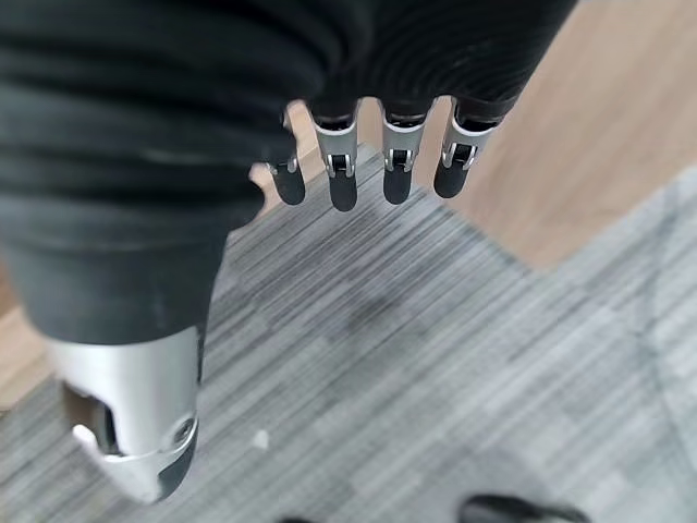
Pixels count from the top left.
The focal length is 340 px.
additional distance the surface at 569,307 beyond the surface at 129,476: 44.3 cm
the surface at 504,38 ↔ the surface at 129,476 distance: 12.5 cm
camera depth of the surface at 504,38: 6.5 cm
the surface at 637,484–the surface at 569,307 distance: 25.4 cm
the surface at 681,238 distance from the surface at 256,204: 72.9 cm
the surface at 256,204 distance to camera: 6.8 cm
